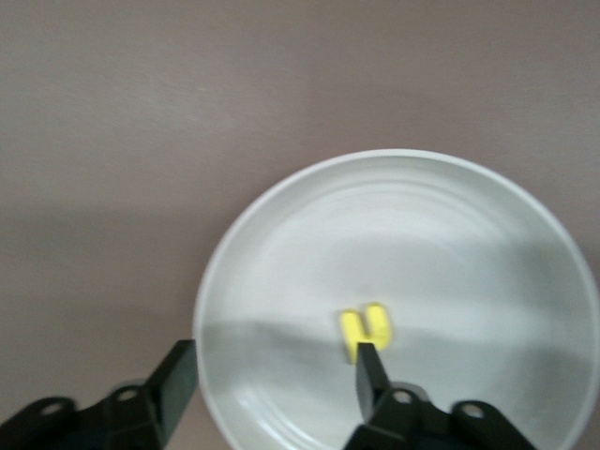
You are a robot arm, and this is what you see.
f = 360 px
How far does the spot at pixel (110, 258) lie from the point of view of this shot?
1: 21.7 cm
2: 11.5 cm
1
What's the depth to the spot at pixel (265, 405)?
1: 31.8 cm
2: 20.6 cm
2
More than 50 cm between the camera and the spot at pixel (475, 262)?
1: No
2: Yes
1
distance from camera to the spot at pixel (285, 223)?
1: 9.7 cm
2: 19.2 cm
2
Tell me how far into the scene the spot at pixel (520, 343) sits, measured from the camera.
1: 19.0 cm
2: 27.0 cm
1
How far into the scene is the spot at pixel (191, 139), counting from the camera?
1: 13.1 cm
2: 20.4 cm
2
